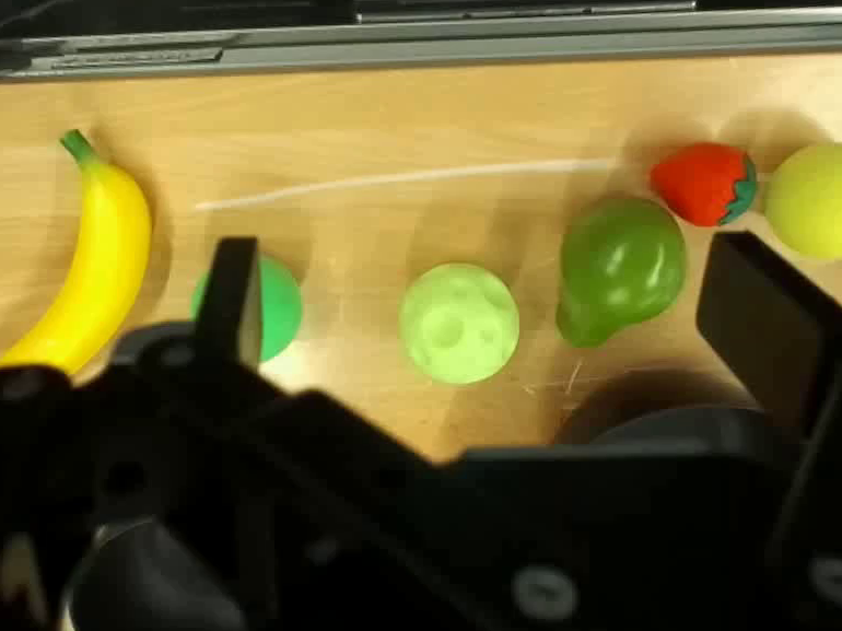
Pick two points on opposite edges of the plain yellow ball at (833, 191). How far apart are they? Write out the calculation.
True span: about 5.7 cm
Opposite edges: (833, 142), (833, 260)
Span in the image = 260 - 142 = 118 px
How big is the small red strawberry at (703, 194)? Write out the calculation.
True span: about 4.3 cm
Opposite edges: (703, 142), (703, 226)
Span in the image = 226 - 142 = 84 px
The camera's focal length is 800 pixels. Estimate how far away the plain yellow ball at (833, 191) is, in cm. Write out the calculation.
Depth = focal length * true span / span in the image = 800 * 5.7 / 118 = 38.6 cm
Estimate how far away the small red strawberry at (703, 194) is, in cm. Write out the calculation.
Depth = focal length * true span / span in the image = 800 * 4.3 / 84 = 41.0 cm
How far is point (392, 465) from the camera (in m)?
0.08
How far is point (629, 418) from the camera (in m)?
0.47
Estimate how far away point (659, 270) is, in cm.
40.6
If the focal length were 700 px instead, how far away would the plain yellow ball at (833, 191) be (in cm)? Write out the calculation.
Depth = focal length * true span / span in the image = 700 * 5.7 / 118 = 33.8 cm
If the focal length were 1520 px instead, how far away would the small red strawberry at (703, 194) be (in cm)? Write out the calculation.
Depth = focal length * true span / span in the image = 1520 * 4.3 / 84 = 77.8 cm
